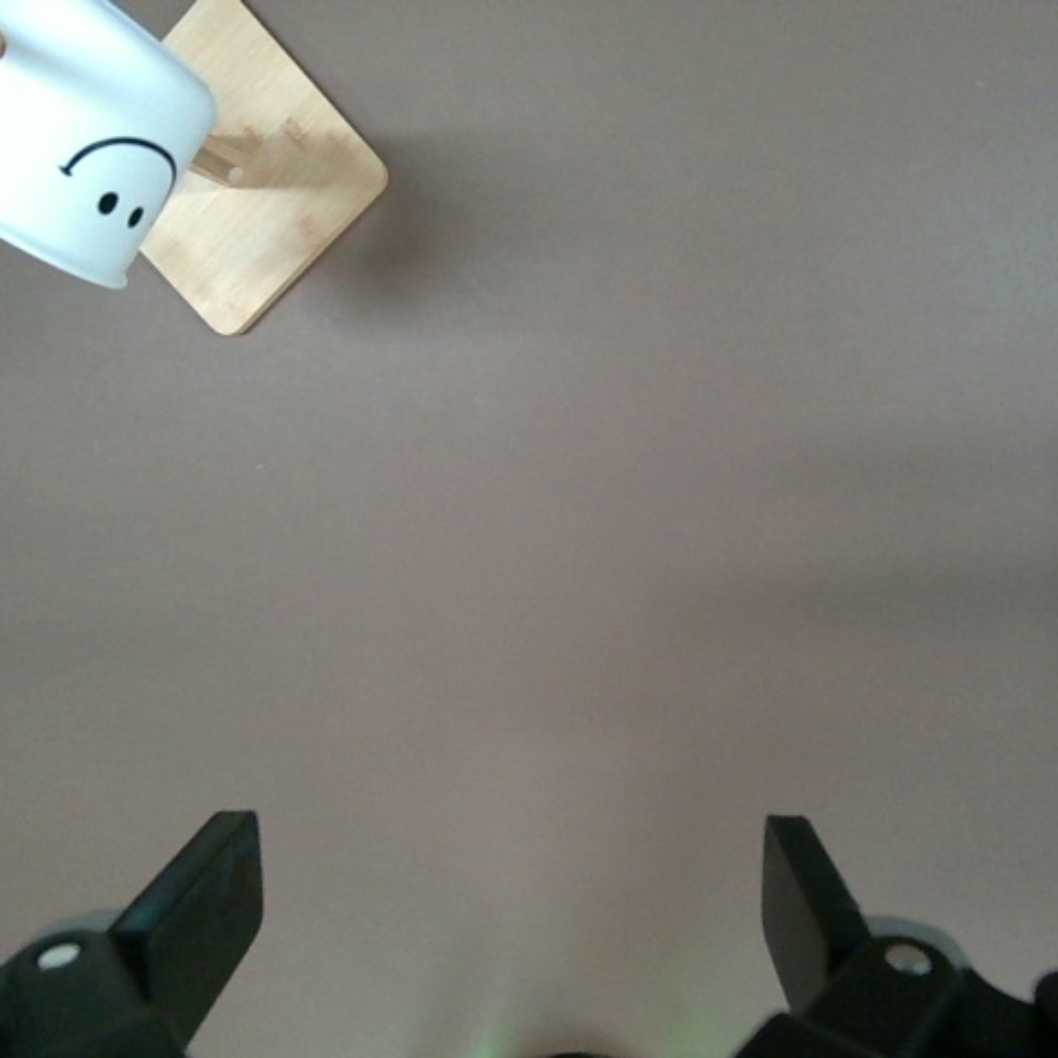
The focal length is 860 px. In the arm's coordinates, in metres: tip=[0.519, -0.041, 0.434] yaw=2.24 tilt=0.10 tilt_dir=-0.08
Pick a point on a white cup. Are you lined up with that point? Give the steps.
White cup: pixel (58, 144)
Going straight down, the gripper lands at: (596, 524)
Gap right in the picture ~ -0.175 m
Gap up in the picture ~ 0.178 m
Picture right, in the arm's axes = (cos(yaw), sin(yaw)) = (cos(2.24), sin(2.24)) = (-0.620, 0.784)
Picture up, in the arm's axes = (-sin(yaw), cos(yaw)) = (-0.784, -0.620)
Move = gap right * picture right + gap up * picture up = -0.175 * (-0.620, 0.784) + 0.178 * (-0.784, -0.620) = (-0.031, -0.248) m
New position = tip + move = (0.519, -0.041) + (-0.031, -0.248) = (0.488, -0.289) m
Length of the move = sqrt((-0.031)**2 + (-0.248)**2) = 0.250 m
Lined up (within 0.02 m)? 0.250 >= 0.02, so no
